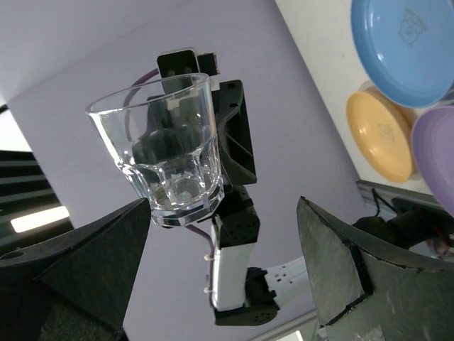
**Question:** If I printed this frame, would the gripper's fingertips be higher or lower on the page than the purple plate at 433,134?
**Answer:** lower

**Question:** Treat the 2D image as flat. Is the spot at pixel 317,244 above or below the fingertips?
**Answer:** below

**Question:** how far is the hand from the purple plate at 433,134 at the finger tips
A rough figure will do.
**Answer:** 16in

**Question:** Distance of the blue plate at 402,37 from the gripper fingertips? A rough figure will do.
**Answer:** 15in

